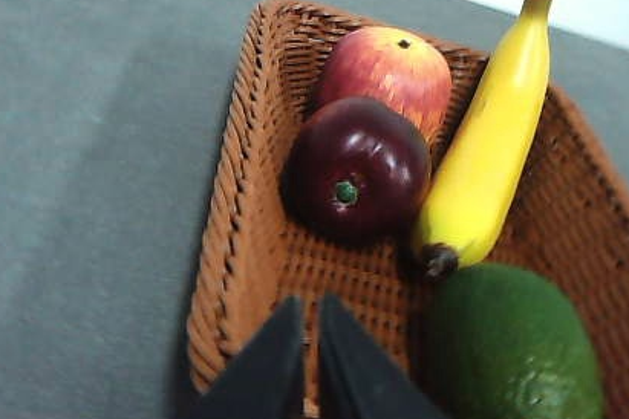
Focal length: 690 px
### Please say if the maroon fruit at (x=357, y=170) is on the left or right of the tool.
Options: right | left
right

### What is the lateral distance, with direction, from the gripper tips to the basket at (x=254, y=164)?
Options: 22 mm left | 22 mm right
22 mm left

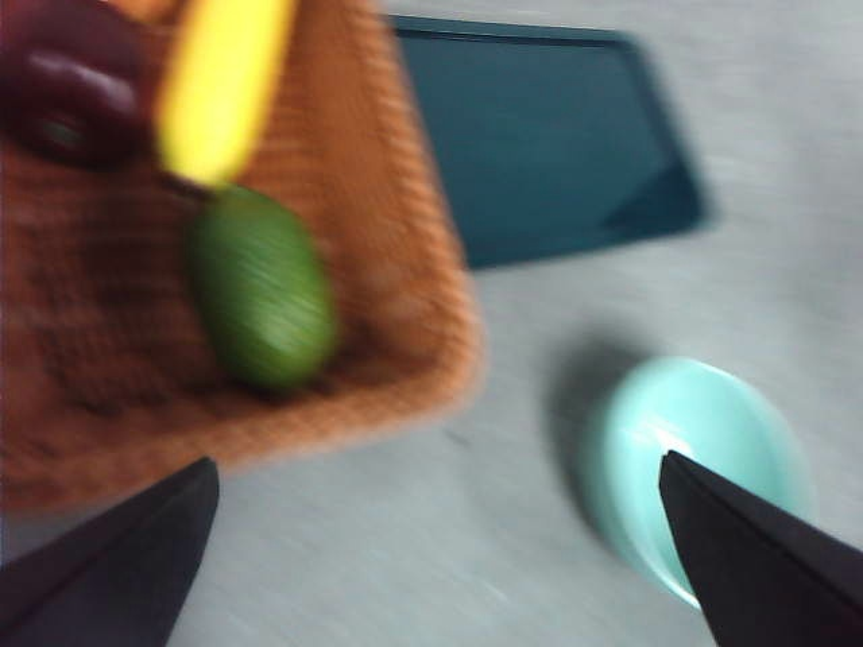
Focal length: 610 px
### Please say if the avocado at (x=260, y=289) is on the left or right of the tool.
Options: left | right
left

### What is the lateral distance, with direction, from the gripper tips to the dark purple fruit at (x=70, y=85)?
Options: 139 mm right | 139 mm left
139 mm left

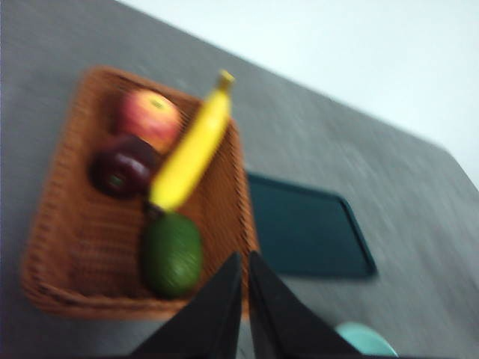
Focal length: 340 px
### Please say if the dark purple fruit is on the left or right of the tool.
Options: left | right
left

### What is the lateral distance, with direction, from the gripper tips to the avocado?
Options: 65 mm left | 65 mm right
65 mm left

